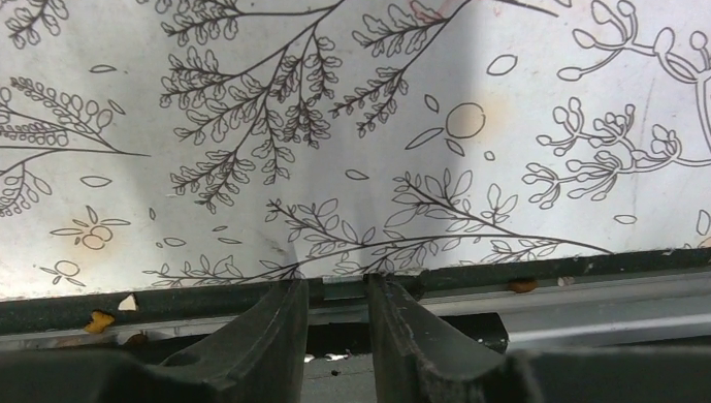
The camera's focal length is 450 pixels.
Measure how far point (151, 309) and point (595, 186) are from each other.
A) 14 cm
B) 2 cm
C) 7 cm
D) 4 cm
A
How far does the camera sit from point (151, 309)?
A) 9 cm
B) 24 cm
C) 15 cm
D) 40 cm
C
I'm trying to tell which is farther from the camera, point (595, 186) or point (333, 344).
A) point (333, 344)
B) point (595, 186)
A
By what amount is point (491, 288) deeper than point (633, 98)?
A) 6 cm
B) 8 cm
A
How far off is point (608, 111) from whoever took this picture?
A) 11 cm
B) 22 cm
A
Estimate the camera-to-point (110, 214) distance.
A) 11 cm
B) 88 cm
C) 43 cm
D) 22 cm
A
